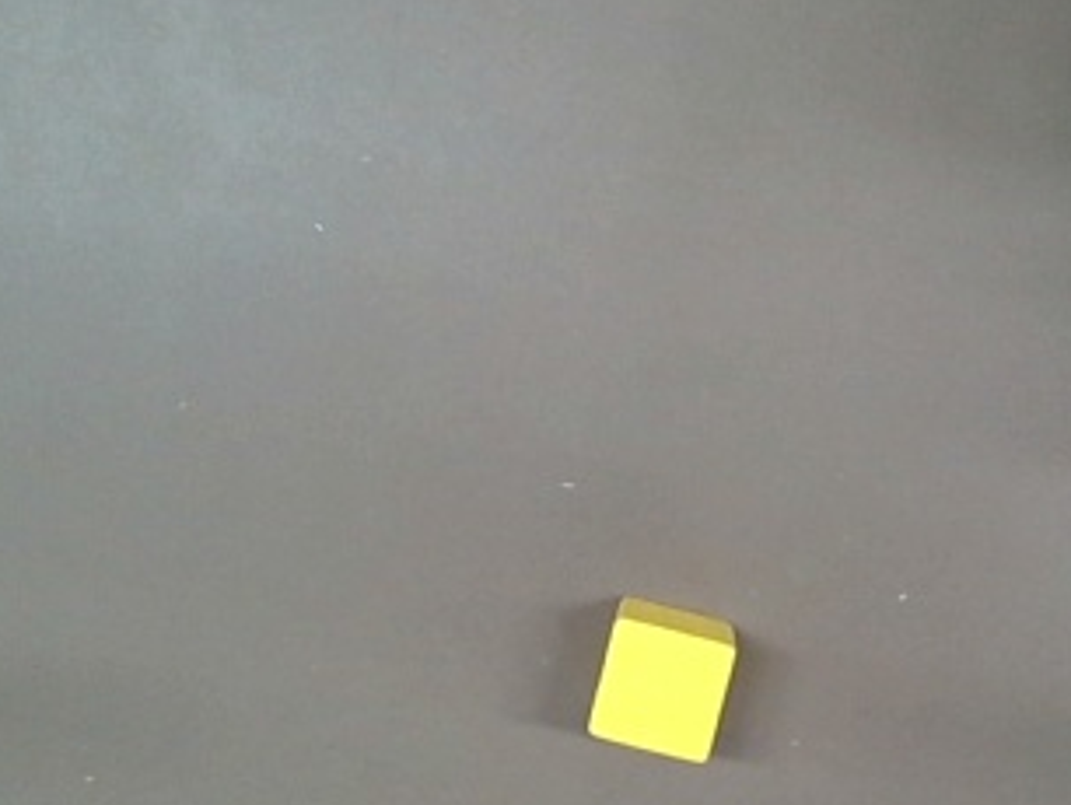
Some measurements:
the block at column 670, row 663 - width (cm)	5.0
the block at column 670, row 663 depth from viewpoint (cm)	54.8
